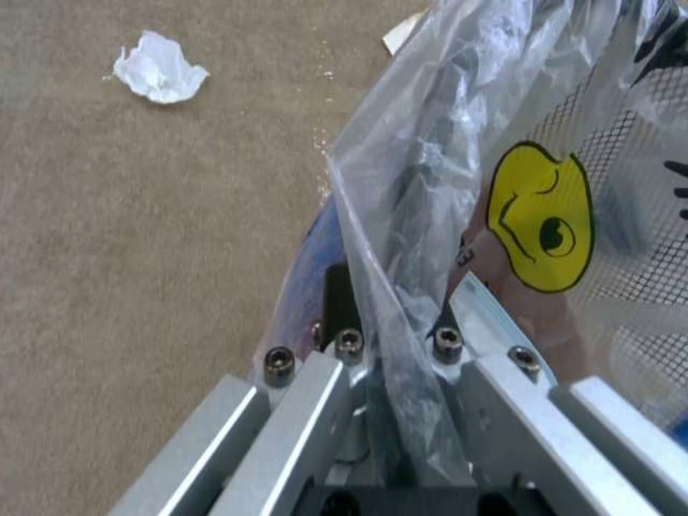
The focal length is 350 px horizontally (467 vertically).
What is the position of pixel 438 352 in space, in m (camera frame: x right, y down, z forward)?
(0.026, 0.020, 0.095)

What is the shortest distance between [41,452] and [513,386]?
1.372ft

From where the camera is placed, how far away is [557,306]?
0.215 metres

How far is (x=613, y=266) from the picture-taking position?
184mm

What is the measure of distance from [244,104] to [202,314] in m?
0.237

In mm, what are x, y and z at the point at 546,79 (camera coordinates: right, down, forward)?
(80, -51, 135)

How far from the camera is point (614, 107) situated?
15.0cm

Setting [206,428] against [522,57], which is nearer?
[206,428]

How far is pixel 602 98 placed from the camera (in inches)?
5.90

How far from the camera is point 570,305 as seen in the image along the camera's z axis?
0.209 m

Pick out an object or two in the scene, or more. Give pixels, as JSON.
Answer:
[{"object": "bin wall", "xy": [301, 272]}]

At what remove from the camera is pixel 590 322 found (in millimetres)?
204

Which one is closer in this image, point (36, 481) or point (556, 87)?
point (556, 87)

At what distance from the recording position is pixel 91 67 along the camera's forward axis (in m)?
0.464

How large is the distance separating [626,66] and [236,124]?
1.450ft

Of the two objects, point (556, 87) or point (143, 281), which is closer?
point (556, 87)

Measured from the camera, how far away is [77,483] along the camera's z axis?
0.323 metres

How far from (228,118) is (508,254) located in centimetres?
40.3
